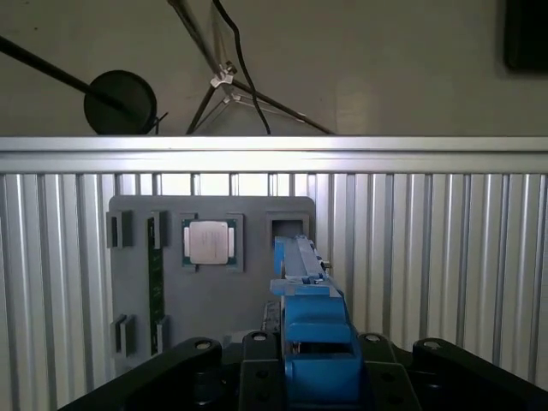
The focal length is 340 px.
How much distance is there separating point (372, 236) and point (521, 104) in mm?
1137

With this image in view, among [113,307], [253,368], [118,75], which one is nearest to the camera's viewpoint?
[253,368]

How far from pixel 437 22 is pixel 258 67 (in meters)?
0.617

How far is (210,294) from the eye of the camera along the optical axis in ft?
1.114

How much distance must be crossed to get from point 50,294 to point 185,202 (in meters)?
0.173

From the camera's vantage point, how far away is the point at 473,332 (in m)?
0.352

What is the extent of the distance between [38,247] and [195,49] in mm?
959

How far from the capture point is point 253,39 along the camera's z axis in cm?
111.3

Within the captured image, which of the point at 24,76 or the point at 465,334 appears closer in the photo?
the point at 465,334

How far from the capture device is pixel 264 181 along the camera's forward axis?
1.132ft

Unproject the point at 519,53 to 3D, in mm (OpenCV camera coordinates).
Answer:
(791, -505, 1081)

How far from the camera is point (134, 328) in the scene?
33.6cm

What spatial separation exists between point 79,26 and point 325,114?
34.25 inches

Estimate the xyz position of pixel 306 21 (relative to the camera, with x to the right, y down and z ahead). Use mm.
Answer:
(107, -624, 1114)

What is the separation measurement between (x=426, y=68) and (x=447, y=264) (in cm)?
99.4

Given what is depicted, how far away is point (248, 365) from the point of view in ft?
0.311

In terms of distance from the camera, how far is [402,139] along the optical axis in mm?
344

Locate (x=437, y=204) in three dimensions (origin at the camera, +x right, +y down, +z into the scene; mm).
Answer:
(169, -6, 348)

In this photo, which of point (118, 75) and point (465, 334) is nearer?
point (465, 334)

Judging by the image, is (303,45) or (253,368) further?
(303,45)

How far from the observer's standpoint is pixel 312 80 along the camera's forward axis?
111.9cm

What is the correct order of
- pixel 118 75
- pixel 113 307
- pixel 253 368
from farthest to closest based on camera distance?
pixel 118 75
pixel 113 307
pixel 253 368

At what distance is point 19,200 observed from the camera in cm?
34.4
